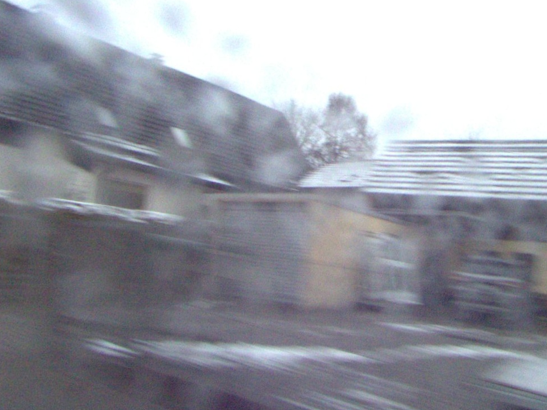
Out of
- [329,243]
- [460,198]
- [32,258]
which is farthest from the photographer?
[460,198]

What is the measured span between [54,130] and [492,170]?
586 inches

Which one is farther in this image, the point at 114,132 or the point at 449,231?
the point at 114,132

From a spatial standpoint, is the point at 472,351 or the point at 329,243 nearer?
the point at 472,351

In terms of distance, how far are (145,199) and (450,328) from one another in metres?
13.2

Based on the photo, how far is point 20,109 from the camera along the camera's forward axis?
64.6ft

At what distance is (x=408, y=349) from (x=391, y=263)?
18.8 feet

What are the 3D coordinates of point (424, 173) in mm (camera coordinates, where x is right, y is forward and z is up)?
(5457, 19556, 1112)

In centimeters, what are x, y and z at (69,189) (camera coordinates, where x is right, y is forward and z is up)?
(-679, 1974, 45)

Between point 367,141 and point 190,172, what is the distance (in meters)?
50.4

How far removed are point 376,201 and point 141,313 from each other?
16122 millimetres

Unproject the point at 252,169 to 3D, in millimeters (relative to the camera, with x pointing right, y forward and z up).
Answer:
(-951, 27494, 1645)

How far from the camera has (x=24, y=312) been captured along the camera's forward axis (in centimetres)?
816

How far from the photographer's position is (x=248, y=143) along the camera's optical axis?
29096mm

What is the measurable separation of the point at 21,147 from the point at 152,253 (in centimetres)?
1663

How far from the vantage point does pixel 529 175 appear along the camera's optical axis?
1752cm

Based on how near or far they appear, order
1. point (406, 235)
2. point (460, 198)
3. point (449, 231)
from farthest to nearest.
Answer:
1. point (449, 231)
2. point (460, 198)
3. point (406, 235)

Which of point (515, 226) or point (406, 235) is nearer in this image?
point (406, 235)

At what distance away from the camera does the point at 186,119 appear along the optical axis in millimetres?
26502

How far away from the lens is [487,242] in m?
18.4

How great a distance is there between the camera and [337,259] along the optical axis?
12698 millimetres

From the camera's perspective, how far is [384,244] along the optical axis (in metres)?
12.9

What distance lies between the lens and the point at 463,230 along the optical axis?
1890 cm
